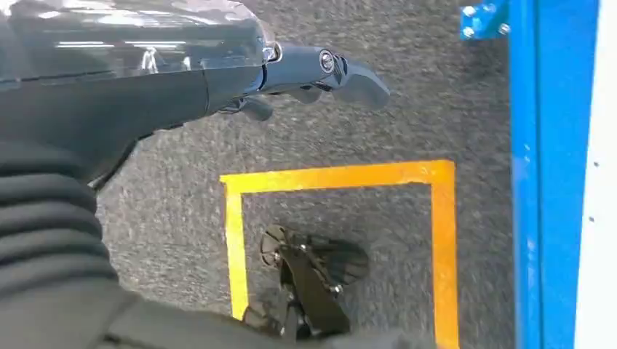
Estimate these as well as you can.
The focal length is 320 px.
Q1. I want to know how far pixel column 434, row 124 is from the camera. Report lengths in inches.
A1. ~11.9in

